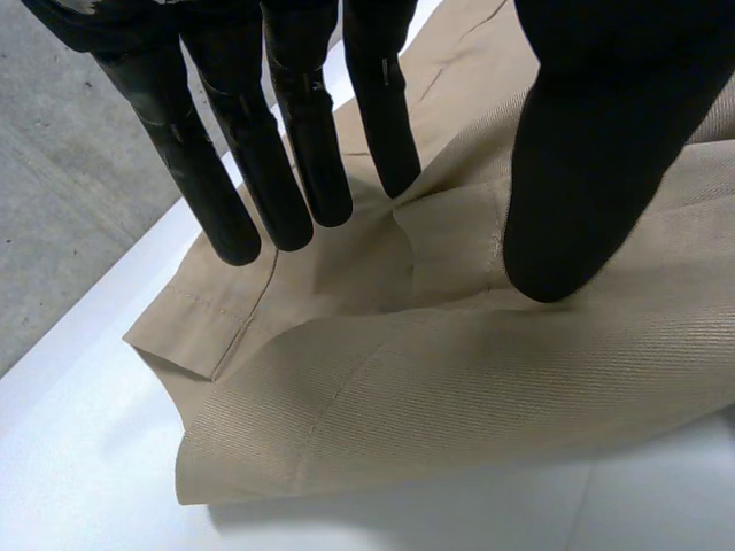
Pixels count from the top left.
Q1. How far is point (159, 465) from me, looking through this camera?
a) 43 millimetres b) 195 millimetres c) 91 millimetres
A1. b)

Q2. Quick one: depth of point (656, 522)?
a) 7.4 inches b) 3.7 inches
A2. b)

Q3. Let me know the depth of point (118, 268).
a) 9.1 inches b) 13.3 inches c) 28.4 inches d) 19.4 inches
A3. d)

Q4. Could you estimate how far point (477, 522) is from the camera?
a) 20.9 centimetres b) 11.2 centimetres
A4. b)

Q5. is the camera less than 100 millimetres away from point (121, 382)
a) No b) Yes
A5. a)

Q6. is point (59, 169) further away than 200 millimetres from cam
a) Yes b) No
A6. a)

